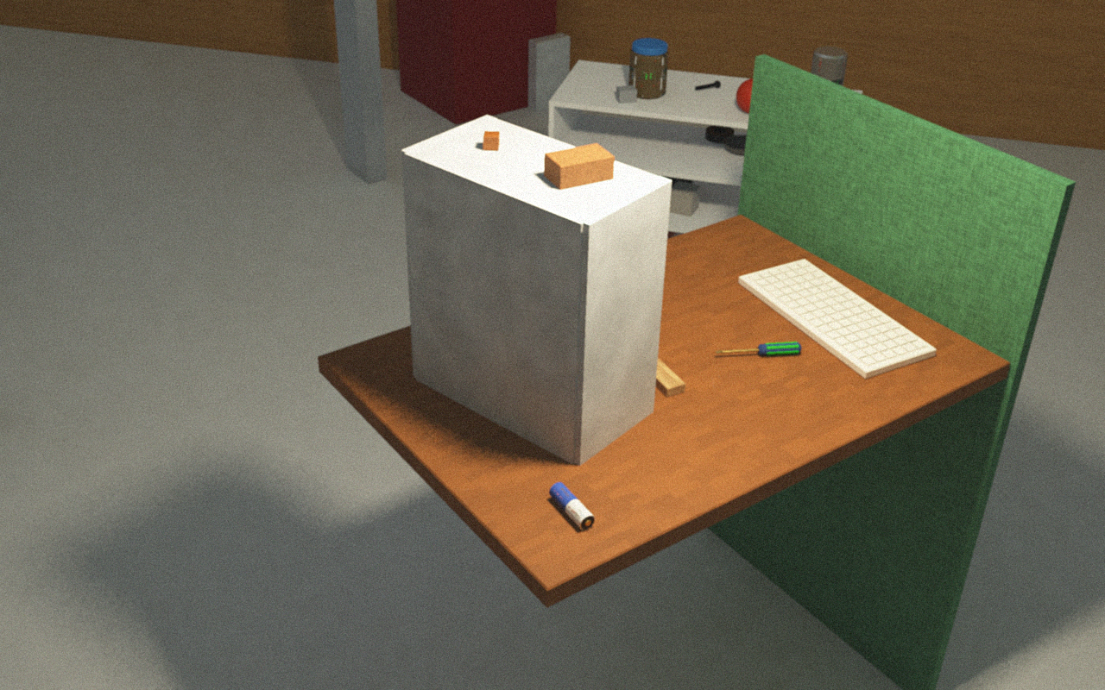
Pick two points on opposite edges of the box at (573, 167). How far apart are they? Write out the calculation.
Actual size ≈ 8.3 cm
Edge pixels: (544, 173), (614, 159)
Apparent size = sqrt((614 - 544)^2 + (173 - 159)^2) = 71 px
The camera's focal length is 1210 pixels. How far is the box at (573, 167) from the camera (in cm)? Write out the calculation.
Depth = focal length * actual size / apparent size = 1210 * 8.3 / 71 = 141.5 cm
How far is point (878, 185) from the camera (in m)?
1.842
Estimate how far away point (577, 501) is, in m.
1.426
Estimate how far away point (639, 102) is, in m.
2.672
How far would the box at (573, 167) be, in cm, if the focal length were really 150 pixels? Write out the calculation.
Depth = focal length * actual size / apparent size = 150 * 8.3 / 71 = 17.5 cm
